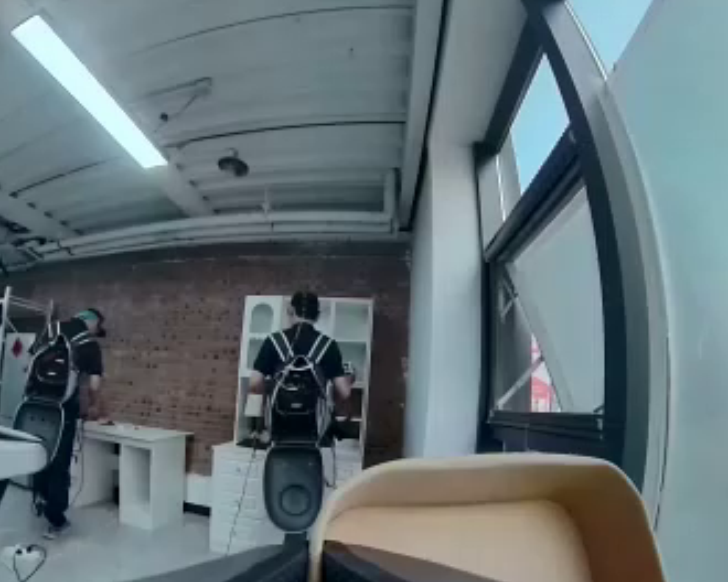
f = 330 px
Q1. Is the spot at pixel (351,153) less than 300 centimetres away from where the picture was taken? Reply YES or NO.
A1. YES.

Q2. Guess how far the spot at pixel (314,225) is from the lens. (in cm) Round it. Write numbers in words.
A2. Two hundred seventy centimetres.

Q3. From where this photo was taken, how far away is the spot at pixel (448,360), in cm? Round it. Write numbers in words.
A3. One hundred fifty-four centimetres.

